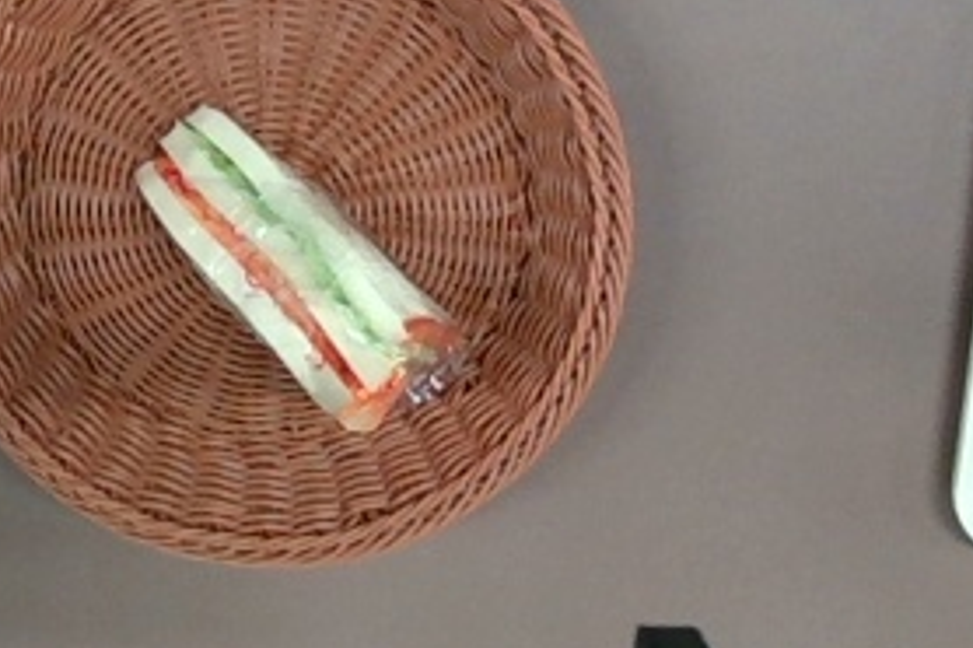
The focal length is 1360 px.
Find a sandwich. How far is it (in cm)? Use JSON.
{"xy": [299, 274], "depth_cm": 50.8}
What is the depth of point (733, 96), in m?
0.580
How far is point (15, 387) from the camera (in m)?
0.580
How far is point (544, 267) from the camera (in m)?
0.573
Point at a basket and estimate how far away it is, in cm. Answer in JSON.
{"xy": [22, 366], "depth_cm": 58.6}
